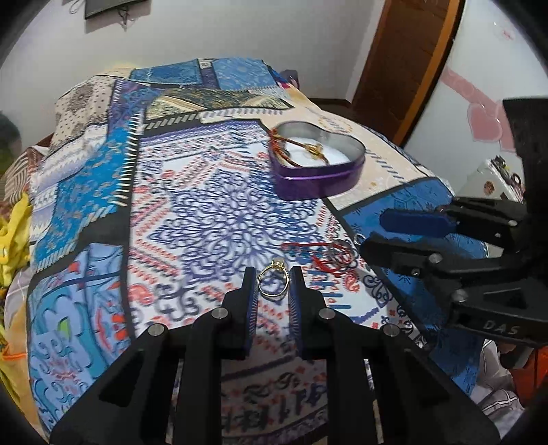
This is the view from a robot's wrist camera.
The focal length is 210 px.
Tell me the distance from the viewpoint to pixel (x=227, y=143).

approx. 24.2 centimeters

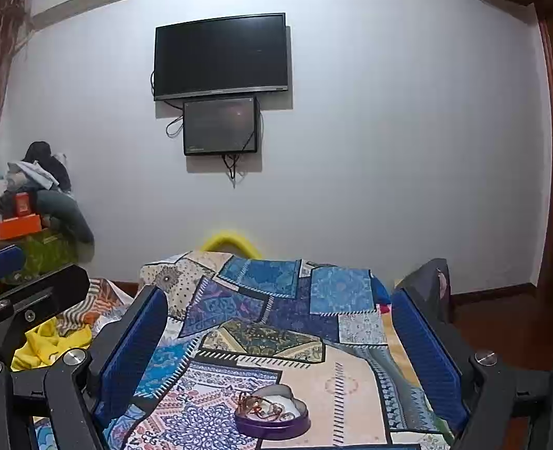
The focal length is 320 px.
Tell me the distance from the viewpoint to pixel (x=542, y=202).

approx. 161.5 centimeters

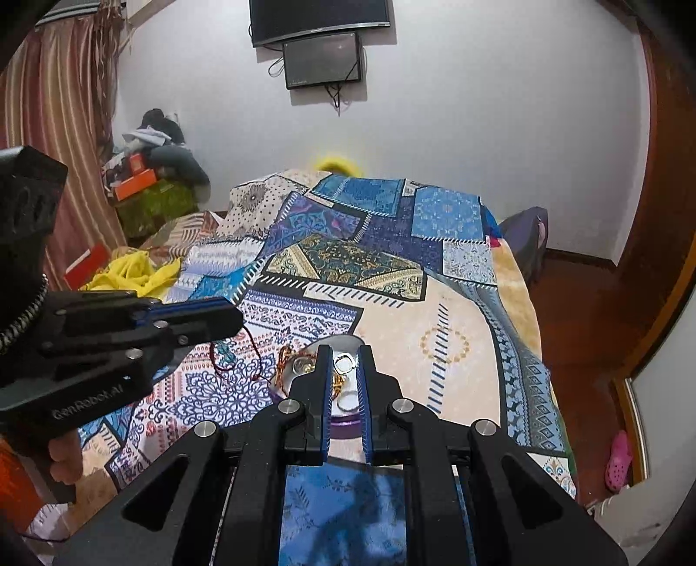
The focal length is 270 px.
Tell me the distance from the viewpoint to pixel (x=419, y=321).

approx. 30.6 centimeters

